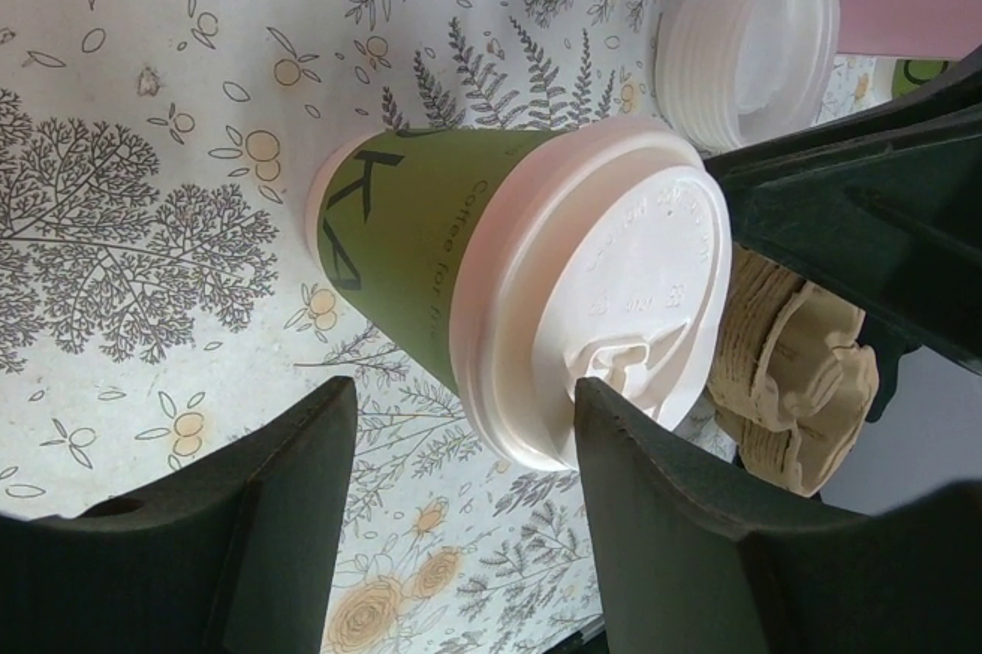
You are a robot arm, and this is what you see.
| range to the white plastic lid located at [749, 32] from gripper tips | 231 mm |
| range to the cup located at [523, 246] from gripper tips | 38 mm |
